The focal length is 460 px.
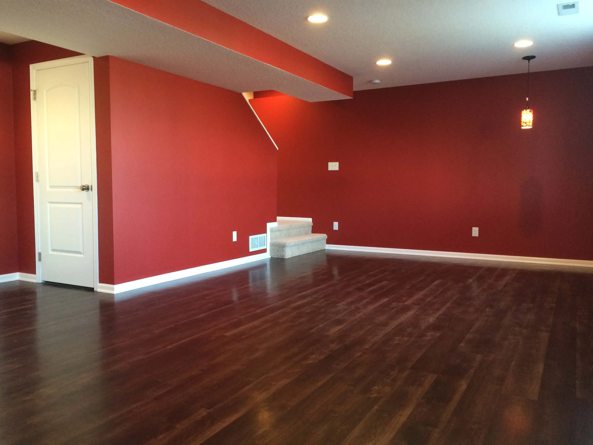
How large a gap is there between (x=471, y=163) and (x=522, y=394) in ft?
14.8

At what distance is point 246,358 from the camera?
8.33 feet

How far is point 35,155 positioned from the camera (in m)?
4.45

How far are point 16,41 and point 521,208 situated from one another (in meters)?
5.93

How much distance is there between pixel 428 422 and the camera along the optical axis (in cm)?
184

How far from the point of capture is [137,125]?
422 centimetres

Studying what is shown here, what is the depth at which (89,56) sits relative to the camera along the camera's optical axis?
4004mm

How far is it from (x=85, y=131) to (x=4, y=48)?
1407mm

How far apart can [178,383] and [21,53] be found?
12.9 ft

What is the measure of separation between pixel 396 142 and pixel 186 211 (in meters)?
3.29

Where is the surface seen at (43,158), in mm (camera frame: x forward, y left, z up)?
(4398, 2399, 603)

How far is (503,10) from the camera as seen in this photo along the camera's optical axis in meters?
3.62

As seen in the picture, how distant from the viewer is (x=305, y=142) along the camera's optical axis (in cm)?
731

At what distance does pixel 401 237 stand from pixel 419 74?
7.34 ft

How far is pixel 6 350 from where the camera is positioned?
8.68 feet

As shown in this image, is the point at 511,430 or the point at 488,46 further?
the point at 488,46

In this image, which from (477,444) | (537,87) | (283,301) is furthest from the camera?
(537,87)

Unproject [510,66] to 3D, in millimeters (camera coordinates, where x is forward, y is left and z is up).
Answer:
(5430, -2509, 1820)

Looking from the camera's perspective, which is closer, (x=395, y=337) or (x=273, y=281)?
(x=395, y=337)

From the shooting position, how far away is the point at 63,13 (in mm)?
2834

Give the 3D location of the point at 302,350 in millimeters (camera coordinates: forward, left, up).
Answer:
(2670, -37, -734)

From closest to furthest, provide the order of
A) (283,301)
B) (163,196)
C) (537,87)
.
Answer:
(283,301), (163,196), (537,87)
